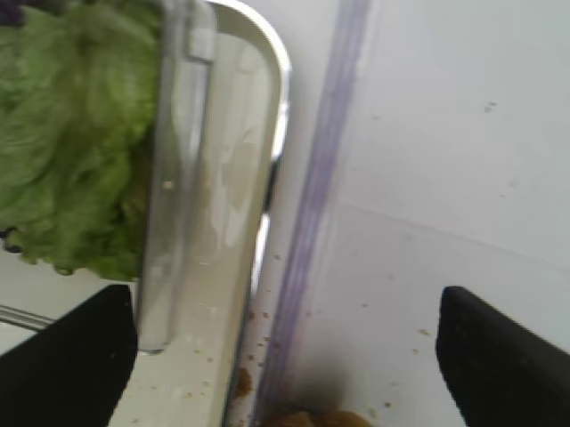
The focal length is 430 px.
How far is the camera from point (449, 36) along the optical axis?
0.178m

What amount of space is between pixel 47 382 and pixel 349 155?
5.68 inches

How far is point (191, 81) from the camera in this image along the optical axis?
0.149 metres

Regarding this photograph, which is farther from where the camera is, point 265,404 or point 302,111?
point 265,404

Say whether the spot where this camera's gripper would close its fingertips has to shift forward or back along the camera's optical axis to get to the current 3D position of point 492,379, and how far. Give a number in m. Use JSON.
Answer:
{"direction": "back", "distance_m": 0.028}

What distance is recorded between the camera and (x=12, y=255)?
0.222 m

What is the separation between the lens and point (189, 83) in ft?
0.490

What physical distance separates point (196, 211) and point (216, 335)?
6.6 centimetres

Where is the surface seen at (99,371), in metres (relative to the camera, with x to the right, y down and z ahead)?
(-0.043, 0.039, 0.099)

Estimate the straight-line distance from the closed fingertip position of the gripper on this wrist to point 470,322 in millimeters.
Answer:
46

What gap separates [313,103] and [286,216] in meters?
0.053

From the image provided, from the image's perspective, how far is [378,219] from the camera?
199 millimetres

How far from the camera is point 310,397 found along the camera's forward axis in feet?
0.740

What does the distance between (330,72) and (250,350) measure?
0.464 ft

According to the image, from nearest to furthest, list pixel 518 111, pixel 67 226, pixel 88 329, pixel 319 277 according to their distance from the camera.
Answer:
pixel 88 329 → pixel 67 226 → pixel 518 111 → pixel 319 277

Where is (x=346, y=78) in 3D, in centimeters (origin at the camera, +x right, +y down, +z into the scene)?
(2.5, -5.2, 18.6)

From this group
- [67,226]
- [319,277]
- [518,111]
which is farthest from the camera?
[319,277]

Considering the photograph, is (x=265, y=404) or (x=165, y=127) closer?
(x=165, y=127)

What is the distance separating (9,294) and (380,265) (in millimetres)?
190

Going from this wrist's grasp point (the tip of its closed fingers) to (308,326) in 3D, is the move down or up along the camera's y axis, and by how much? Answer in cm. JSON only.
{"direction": "down", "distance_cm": 3.0}

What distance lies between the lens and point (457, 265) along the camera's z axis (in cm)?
20.1

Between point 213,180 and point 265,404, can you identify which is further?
point 265,404

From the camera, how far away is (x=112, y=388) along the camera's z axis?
0.106 m

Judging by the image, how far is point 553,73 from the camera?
0.177 metres

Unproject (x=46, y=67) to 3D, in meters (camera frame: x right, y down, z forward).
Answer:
(-0.094, -0.052, 0.172)

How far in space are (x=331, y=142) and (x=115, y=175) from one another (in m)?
0.091

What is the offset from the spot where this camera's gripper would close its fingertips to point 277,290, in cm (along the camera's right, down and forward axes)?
(-0.5, 1.1, 9.3)
